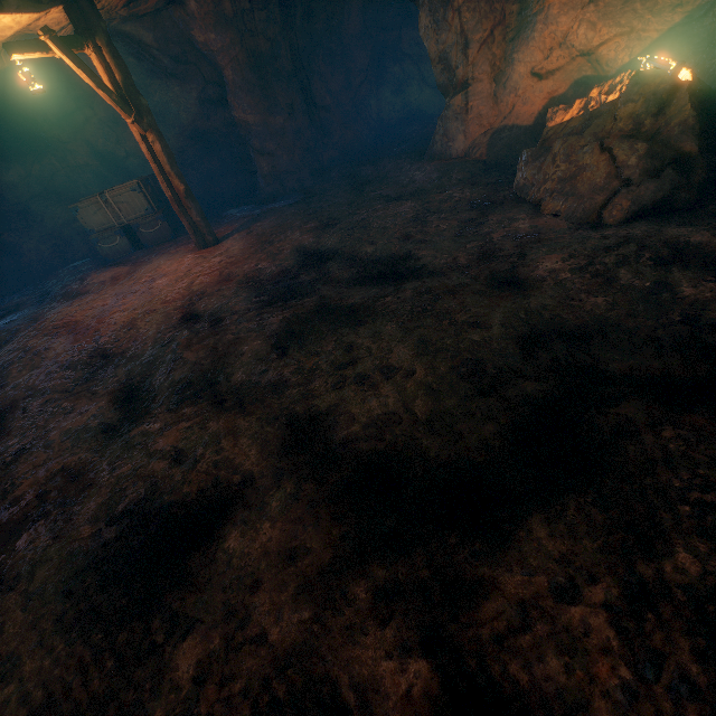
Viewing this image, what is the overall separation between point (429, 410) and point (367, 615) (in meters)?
1.41

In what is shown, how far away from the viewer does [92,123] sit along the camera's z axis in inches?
479

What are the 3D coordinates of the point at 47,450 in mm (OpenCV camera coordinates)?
(-3332, 990, 3842)

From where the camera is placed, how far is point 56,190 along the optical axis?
12.9m

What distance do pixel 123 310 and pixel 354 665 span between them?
7209 mm

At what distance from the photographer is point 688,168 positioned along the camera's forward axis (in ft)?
13.4

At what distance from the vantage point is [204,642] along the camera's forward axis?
1979 millimetres

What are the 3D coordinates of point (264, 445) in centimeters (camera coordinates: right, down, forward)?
(-80, 76, 308)

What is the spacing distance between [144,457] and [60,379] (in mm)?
3021

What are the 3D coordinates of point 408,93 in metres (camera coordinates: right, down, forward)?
(2.29, -11.92, 16.12)

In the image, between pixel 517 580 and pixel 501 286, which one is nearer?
pixel 517 580

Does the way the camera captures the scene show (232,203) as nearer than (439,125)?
No

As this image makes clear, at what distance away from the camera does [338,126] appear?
42.2 ft

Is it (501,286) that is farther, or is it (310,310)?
(310,310)

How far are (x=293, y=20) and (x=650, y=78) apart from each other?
10784 millimetres

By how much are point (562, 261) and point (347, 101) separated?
13928 mm

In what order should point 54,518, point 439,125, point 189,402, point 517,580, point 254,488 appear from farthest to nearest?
point 439,125 → point 189,402 → point 54,518 → point 254,488 → point 517,580

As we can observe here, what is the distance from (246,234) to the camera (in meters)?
8.98

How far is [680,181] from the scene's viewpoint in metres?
3.97

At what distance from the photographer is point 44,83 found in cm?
1070

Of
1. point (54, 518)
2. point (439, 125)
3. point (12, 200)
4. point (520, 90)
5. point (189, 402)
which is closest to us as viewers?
point (54, 518)

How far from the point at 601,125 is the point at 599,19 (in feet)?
11.0

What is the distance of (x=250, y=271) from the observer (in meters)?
6.83
